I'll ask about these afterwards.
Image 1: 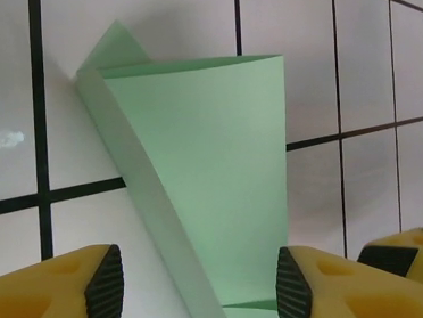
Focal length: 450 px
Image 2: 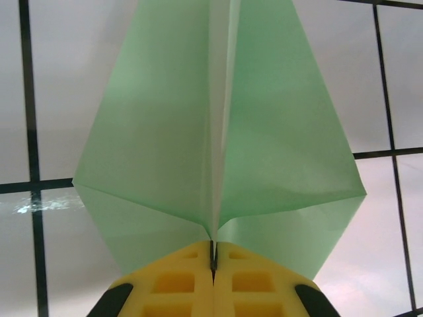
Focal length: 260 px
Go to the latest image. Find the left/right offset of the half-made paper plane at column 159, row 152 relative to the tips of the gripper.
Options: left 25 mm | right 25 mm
left 25 mm

